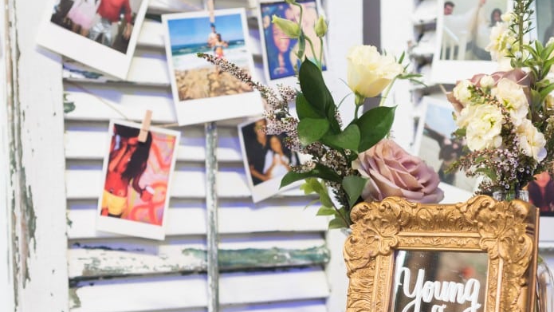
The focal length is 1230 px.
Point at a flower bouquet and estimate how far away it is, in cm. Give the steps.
Position in the image: (333, 140)
Edge pixels: (273, 19), (388, 196)
Apparent size = sqrt((388 - 273)^2 + (196 - 19)^2) = 211 px
Physical size: about 18.7 cm
Depth = focal length * physical size / apparent size = 1230 * 18.7 / 211 = 109.0 cm
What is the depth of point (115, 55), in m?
1.264
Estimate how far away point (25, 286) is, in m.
1.228
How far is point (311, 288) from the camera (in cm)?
140.6
